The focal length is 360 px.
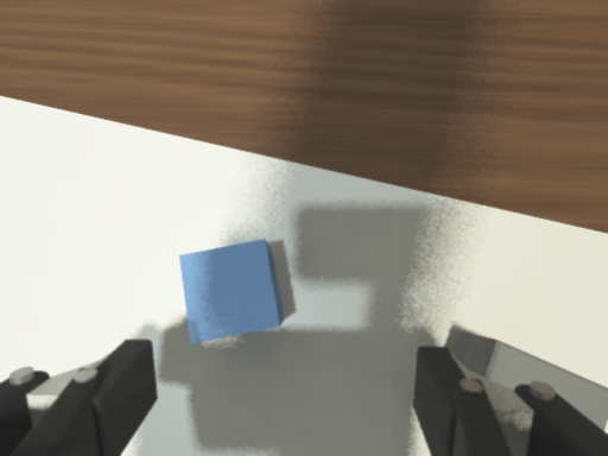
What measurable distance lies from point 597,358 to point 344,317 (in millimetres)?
112

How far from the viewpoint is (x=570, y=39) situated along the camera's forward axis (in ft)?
0.618

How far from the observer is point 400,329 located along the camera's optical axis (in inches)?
6.29

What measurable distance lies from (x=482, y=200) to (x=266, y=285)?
0.371 feet

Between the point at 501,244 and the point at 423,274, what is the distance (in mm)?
40

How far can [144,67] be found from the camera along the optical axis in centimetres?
18.5

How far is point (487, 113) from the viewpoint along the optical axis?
0.593 feet

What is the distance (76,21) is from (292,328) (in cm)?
19.3

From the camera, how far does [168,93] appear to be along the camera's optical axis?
18.2 centimetres

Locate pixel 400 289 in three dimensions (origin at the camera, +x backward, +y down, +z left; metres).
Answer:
(-0.163, 0.028, -0.044)

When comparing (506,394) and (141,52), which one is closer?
(506,394)

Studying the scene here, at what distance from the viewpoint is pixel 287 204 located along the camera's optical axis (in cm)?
17.0

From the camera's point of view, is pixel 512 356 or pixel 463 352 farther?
pixel 463 352

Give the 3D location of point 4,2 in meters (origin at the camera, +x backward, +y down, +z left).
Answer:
(-0.192, -0.120, 0.159)

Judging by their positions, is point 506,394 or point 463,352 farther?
point 463,352

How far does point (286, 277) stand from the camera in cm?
16.4

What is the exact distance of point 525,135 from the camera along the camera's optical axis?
0.586 feet
